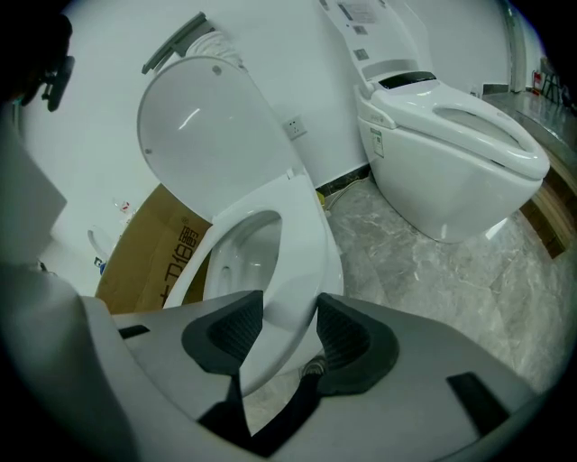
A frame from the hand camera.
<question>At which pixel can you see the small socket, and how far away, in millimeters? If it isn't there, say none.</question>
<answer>294,128, 519 millimeters</answer>
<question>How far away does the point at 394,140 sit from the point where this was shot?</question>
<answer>Approx. 295 millimeters</answer>
